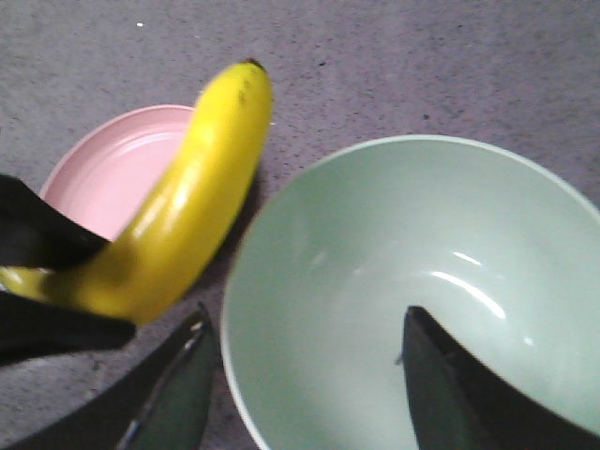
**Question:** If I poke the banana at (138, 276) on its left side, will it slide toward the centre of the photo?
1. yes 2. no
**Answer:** 1

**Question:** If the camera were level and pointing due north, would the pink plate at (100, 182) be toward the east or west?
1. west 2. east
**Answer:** 1

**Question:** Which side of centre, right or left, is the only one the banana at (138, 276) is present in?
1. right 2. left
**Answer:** 2

